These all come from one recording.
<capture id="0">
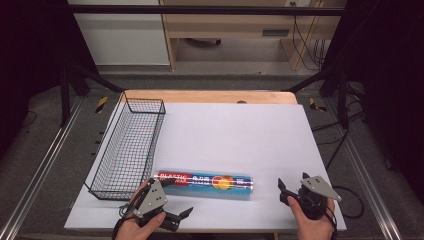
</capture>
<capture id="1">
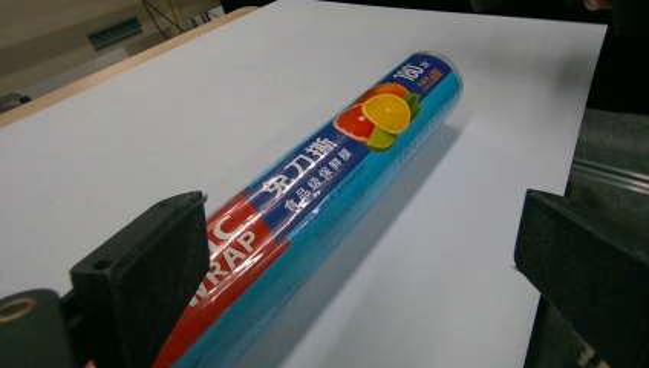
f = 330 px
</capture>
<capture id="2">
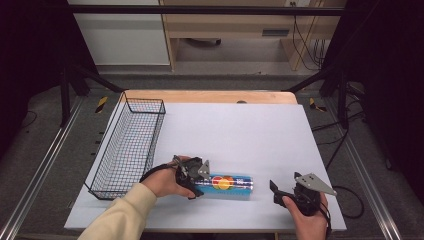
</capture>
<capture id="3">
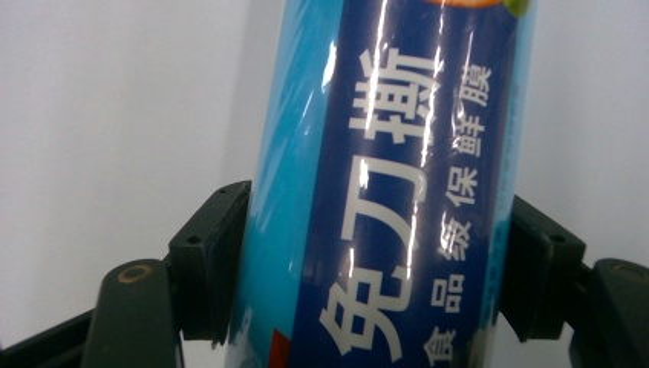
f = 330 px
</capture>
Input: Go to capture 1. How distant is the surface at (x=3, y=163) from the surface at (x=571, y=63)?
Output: 55.9 centimeters
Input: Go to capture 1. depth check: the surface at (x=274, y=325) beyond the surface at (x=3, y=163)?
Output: No
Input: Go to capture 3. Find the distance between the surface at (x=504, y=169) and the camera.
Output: 6.3 centimeters
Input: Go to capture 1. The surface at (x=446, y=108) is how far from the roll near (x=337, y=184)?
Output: 11.7 centimeters
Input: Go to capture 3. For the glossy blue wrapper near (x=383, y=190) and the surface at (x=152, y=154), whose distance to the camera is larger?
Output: The surface at (x=152, y=154)
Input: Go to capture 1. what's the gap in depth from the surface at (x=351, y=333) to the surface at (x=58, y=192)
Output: 9.2 centimeters
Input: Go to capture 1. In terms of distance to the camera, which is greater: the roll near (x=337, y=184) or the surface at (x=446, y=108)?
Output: The surface at (x=446, y=108)
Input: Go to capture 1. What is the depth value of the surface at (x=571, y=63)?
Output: 35.2 centimeters
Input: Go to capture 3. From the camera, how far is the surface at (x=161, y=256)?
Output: 11.9 centimeters
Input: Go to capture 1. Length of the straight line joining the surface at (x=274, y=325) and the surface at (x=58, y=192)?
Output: 20.9 centimeters
